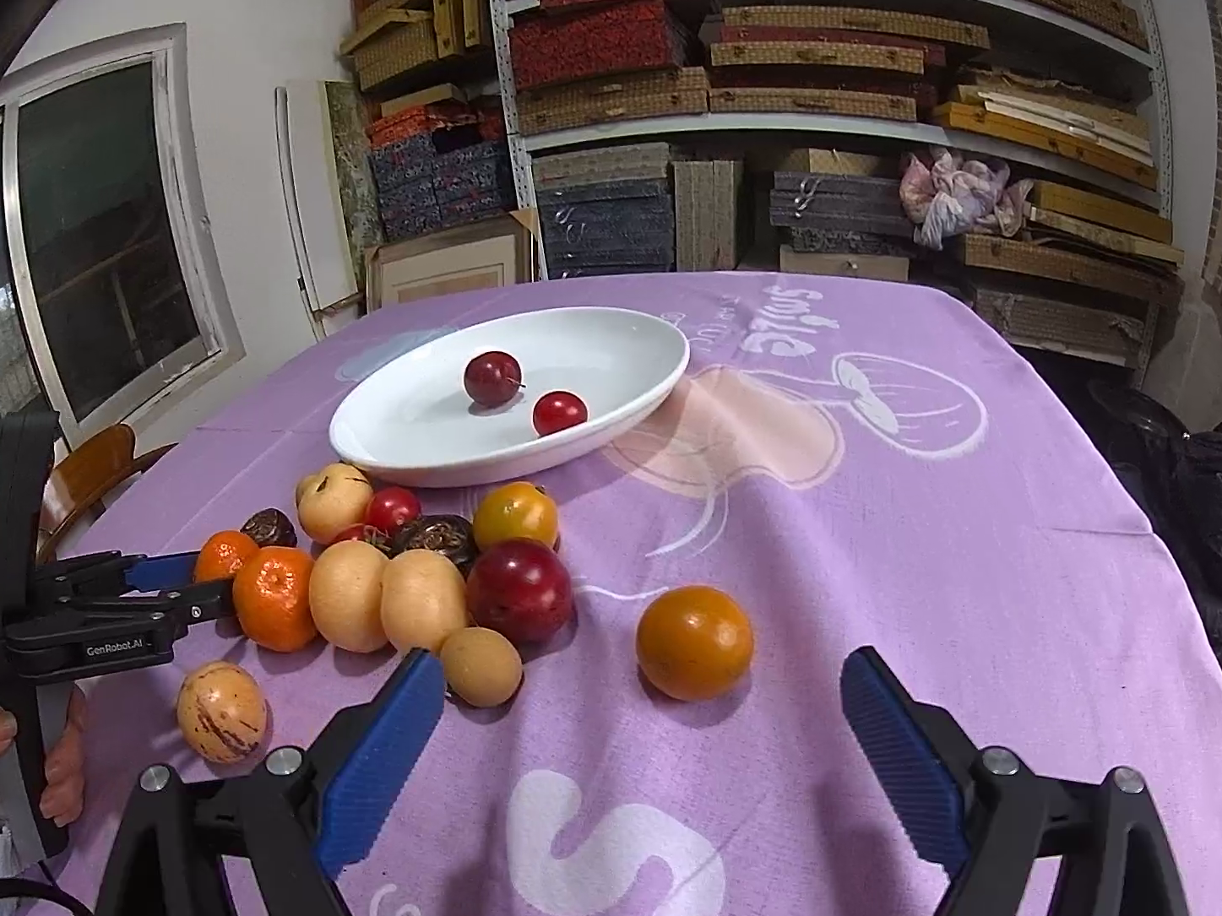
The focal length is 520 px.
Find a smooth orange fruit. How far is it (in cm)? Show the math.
Position in the image: (696, 643)
Opposite edges: (636, 643), (752, 643)
Span in the image = 752 - 636 = 116 px
Actual span ≈ 3.7 cm
Distance = focal length * actual span / span in the image = 520 * 3.7 / 116 = 16.6 cm
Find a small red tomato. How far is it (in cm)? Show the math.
Position in the image: (560, 411)
Opposite edges: (533, 418), (582, 402)
Span in the image = sqrt((582 - 533)^2 + (418 - 402)^2) = 52 px
Actual span ≈ 3.0 cm
Distance = focal length * actual span / span in the image = 520 * 3.0 / 52 = 30.0 cm
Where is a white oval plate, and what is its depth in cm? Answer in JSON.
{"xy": [410, 426], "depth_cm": 35.8}
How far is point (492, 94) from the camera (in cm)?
149.2
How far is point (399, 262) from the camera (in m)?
1.394
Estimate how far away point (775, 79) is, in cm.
93.3
